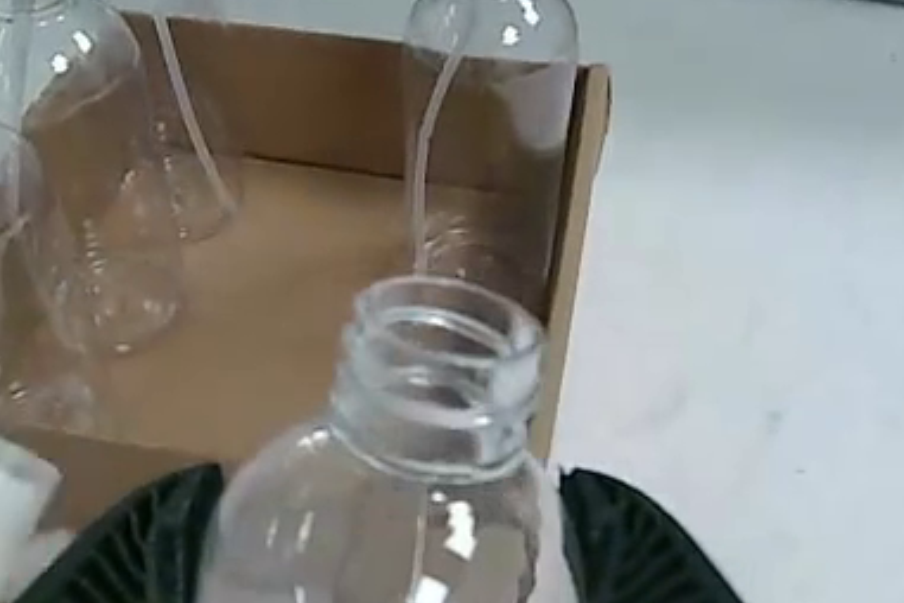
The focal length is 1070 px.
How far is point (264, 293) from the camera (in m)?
0.312
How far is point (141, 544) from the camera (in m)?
0.113
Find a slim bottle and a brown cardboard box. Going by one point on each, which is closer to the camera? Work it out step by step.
Slim bottle: at (489, 48), depth ≈ 24.2 cm
Brown cardboard box: at (240, 369), depth ≈ 29.3 cm
Compare the depths: 24.2 < 29.3
Closer to the camera: slim bottle
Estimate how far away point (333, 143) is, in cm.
34.2
